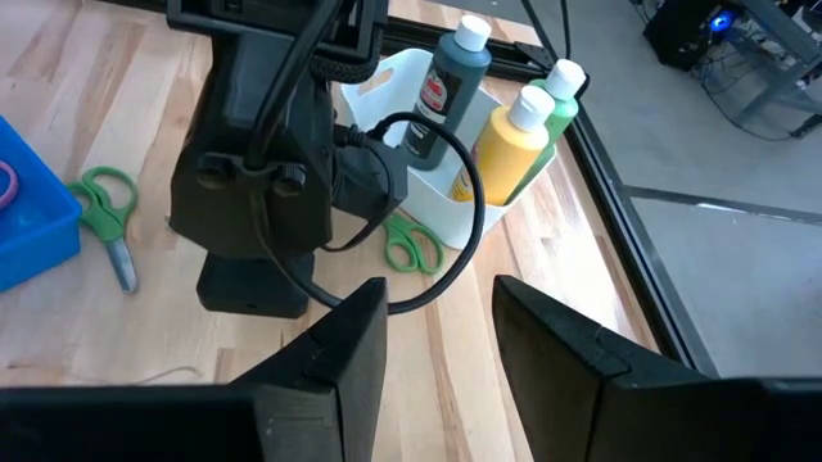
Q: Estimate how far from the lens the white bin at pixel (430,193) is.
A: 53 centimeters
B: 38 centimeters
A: B
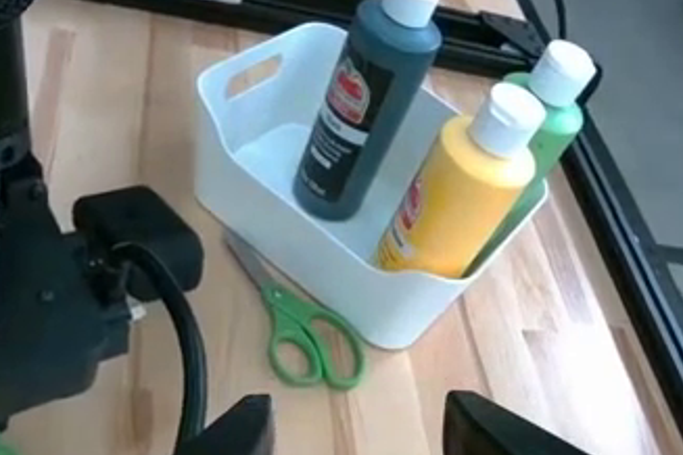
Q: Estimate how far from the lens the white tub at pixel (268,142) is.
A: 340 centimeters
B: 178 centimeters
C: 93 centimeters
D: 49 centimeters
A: D
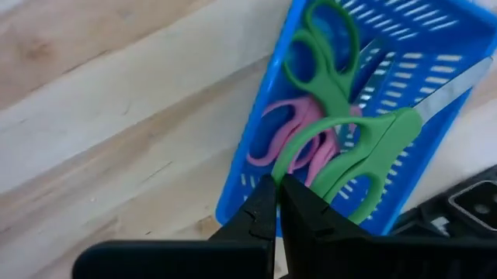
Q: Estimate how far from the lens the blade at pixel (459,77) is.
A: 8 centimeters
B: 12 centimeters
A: B
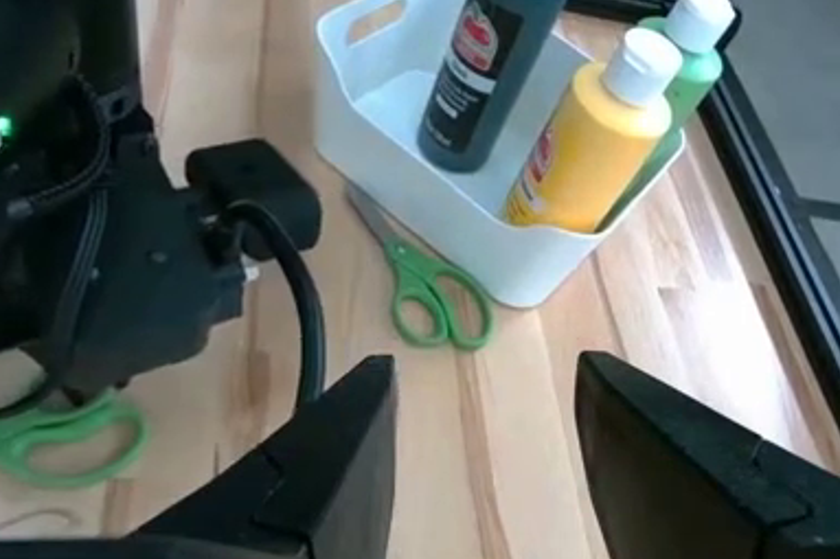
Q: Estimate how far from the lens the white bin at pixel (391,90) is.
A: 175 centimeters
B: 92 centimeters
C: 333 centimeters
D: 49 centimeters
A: D
